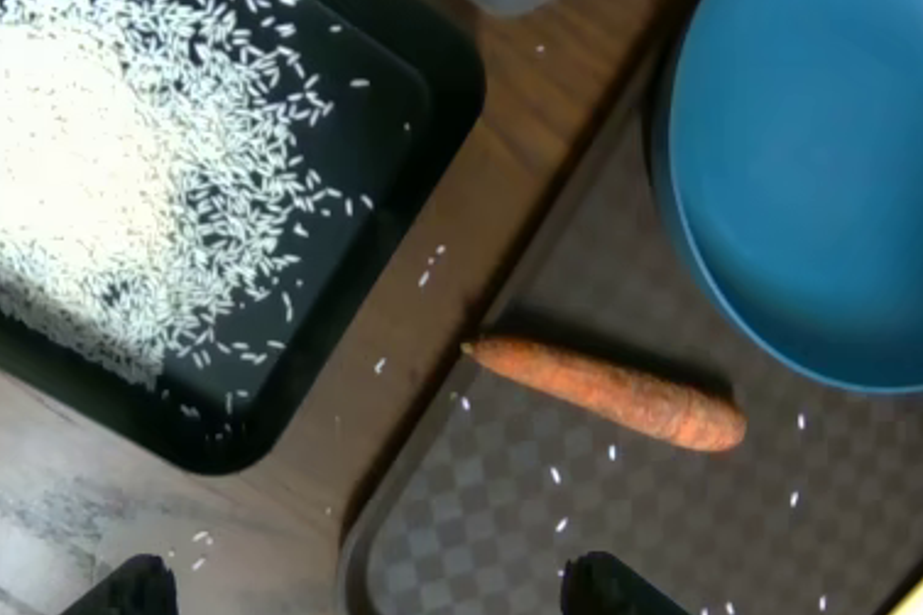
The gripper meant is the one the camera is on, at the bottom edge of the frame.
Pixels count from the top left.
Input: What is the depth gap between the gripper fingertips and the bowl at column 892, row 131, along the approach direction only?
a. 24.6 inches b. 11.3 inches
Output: b
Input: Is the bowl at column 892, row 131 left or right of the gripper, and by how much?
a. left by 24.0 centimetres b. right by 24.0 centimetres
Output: b
